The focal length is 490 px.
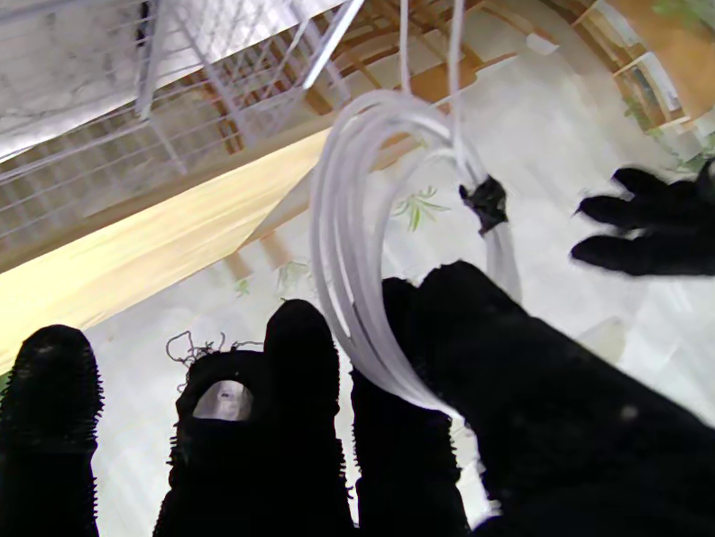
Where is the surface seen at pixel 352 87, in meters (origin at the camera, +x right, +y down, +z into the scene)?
(-0.012, -0.273, 0.769)

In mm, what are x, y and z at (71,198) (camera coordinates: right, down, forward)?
(-393, -98, 639)

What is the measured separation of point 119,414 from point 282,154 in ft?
1.614

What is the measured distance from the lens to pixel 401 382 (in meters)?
0.101

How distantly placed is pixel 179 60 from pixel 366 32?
45.5 centimetres

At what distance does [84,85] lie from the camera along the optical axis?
0.406m

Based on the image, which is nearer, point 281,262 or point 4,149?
point 4,149

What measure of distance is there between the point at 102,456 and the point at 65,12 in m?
0.490

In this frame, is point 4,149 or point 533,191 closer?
point 4,149

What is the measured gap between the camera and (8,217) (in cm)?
61.7

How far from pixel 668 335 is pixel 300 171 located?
0.709 metres

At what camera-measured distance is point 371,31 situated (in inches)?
33.05

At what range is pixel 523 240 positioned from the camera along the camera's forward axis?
759 millimetres

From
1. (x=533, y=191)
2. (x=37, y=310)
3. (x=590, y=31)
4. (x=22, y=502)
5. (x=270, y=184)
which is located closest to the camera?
(x=22, y=502)

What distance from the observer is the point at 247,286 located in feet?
2.143

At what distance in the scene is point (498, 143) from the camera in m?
0.798

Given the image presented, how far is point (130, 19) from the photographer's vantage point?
0.370 m

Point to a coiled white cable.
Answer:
[363, 262]
